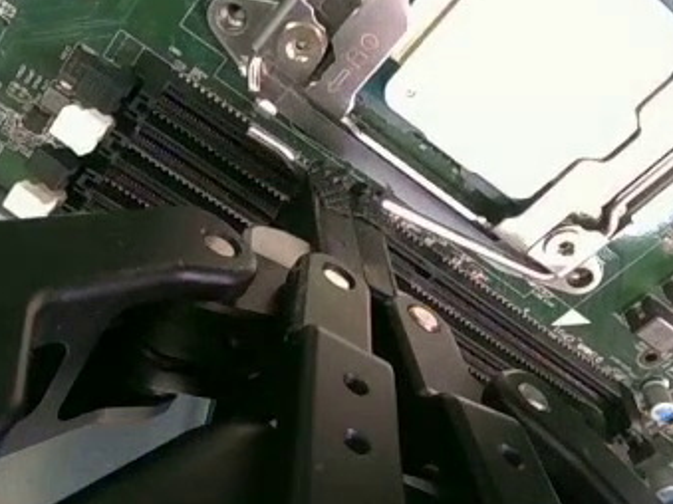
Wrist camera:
What's the range from the camera to the spot at pixel (233, 320)? 4.3 inches
how much farther is the spot at pixel (425, 245) compared to the spot at pixel (46, 320) 3.6 inches
depth from camera for the spot at pixel (537, 487) 3.6 inches
